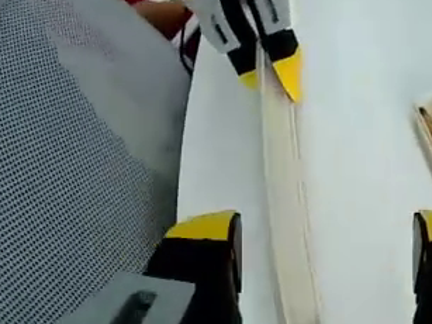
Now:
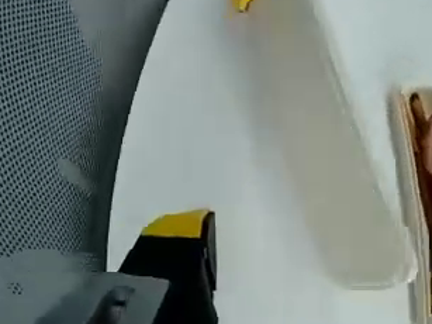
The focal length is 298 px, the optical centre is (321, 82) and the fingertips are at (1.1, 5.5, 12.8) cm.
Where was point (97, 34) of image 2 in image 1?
[128, 128]
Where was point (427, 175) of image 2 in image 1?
out of view
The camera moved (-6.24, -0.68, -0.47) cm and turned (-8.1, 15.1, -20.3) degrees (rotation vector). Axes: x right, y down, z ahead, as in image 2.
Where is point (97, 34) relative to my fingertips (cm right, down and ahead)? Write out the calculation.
Match in image 1: (128, 128)
Lens distortion: significant, but it mostly cancels in the depth
With the camera's turn undone = (128, 128) rotated by (8.1, -15.1, 20.3) degrees = (-8, -12)
Parallax in x = -8 − 97 = -105 px
Pixels from centre = -8 − 321 = -329 px
Depth = (focal length × move right − pixels from centre × move ahead) ÷ parallax = (298 × (-6.24) − (-329) × (-0.47)) ÷ (-105) = (-1859.52 − 154.63) ÷ (-105) = -2014.15 ÷ (-105) = 19.2 cm
Right of the camera ≈ -18.4 cm
Down from the camera ≈ -3.9 cm
From the fingertips = (right, down, depth) − fingertips = (-18.4, -3.9, 19.2) − (1.1, 5.5, 12.8) = (-19.5, -9.4, 6.4) cm
Between the fingers? no
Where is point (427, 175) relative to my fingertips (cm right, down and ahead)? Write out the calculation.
Match in image 1: out of view, so can't triangulate
Depth by eye ≈ 24.0 cm
Right of the camera ≈ 9.2 cm
Down from the camera ≈ 8.1 cm
From the fingertips = (right, down, depth) − fingertips = (9.2, 8.1, 24.0) − (1.1, 5.5, 12.8) = (8.1, 2.6, 11.2) cm
Between the fingers? no
